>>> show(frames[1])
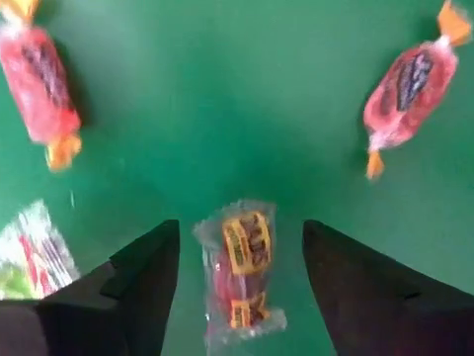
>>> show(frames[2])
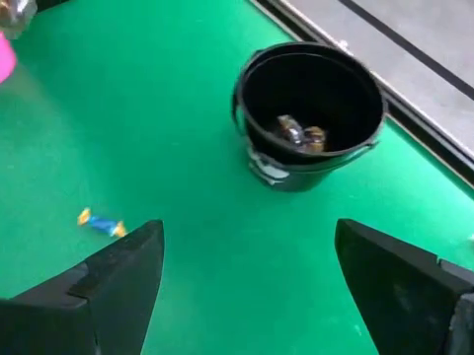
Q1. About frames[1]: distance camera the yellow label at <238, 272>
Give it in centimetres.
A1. I'd say 11 cm.

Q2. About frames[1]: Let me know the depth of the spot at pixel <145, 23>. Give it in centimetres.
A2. Around 10 cm.

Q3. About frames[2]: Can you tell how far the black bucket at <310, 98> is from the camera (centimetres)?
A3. Roughly 40 cm.

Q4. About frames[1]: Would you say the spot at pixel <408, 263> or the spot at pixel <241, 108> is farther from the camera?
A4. The spot at pixel <408, 263> is more distant.

